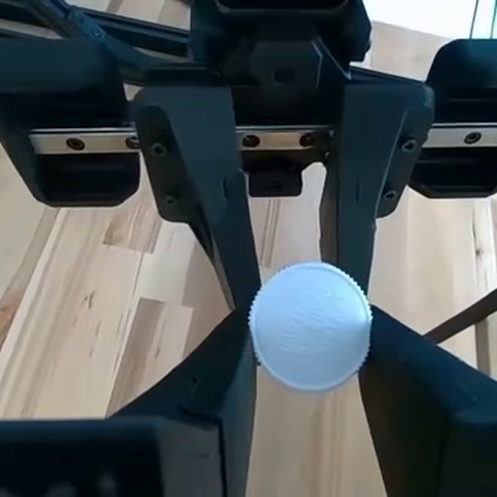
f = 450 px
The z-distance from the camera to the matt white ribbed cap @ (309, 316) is 9 centimetres.
